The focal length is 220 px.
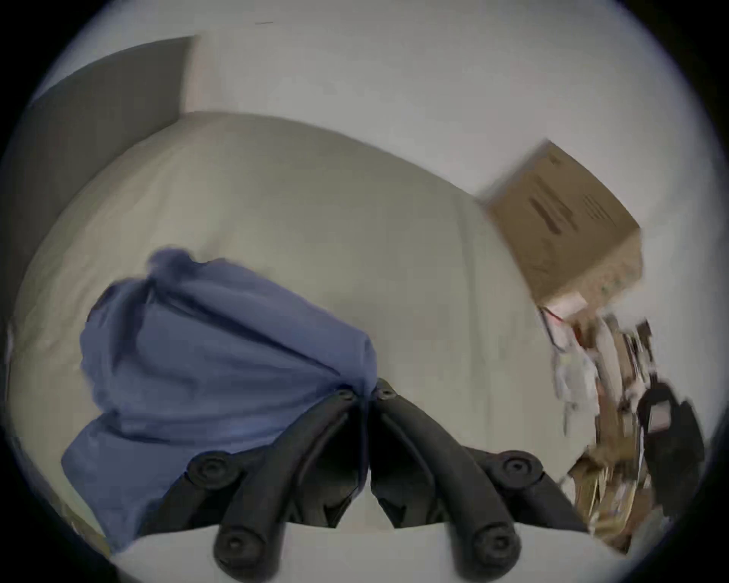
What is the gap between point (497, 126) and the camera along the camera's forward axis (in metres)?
0.60

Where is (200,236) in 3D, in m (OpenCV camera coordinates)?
(-0.255, -0.087, 0.266)

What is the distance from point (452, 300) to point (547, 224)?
0.63 meters

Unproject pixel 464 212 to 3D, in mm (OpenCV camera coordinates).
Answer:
(374, -301, 722)

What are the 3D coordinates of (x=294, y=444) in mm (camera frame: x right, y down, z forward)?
(-23, 49, 57)

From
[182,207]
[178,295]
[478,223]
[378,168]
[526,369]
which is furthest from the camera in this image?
[478,223]

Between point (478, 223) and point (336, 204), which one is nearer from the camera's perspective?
point (336, 204)

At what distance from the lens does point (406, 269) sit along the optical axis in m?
0.41

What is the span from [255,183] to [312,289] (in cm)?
27.1

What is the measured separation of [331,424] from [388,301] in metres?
0.28

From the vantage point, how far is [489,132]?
628mm

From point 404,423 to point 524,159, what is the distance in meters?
1.17

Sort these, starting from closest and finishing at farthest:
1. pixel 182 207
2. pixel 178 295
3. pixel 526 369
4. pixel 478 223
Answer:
pixel 178 295 → pixel 182 207 → pixel 526 369 → pixel 478 223

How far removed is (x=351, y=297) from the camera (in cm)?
32.4

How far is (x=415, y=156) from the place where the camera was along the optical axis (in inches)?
30.17

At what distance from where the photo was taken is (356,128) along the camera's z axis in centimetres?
67.4

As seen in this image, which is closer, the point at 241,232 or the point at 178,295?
the point at 178,295

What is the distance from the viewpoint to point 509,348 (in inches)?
16.64

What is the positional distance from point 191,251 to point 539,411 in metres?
0.79

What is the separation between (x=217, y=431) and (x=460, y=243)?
649 mm

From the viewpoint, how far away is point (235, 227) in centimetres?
30.1

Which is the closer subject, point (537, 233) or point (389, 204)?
point (389, 204)

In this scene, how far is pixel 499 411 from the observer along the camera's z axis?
0.32m
